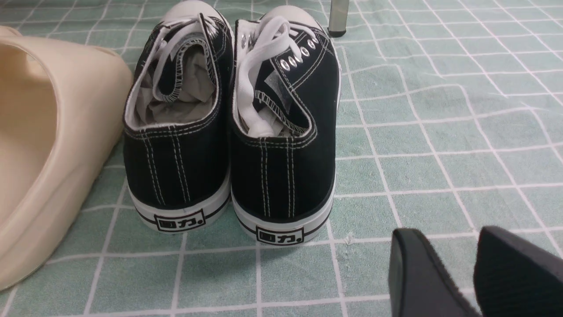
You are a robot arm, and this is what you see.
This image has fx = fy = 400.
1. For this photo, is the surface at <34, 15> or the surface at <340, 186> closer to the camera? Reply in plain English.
The surface at <340, 186> is nearer the lens.
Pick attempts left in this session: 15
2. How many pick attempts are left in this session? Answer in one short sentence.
There are 15 pick attempts left.
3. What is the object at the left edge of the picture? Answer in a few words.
A cream-coloured, rounded container
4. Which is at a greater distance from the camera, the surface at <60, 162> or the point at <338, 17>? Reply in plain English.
The point at <338, 17> is the more distant one.
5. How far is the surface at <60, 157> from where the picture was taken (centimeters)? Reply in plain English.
Approximately 26.3 centimeters.
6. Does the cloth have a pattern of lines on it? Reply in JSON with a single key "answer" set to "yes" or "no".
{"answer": "yes"}
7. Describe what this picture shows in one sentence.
A pair of black and white canvas shoes sits on a green checked cloth beside a cream-coloured container, with dark gripper fingers showing at the lower right.
